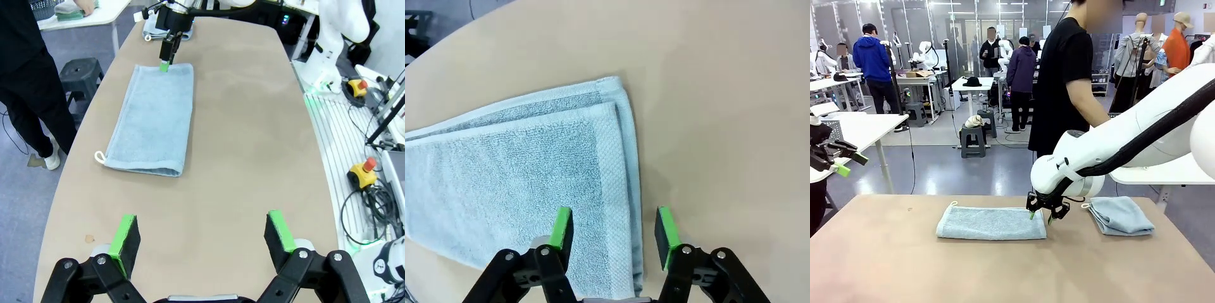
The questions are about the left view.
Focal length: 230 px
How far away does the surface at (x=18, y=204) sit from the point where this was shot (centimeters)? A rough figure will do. 119
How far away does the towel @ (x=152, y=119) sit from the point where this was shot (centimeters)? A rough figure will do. 53
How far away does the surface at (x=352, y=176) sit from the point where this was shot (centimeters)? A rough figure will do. 65
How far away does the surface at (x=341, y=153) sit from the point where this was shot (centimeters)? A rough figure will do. 73
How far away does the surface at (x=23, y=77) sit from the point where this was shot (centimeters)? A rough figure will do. 67
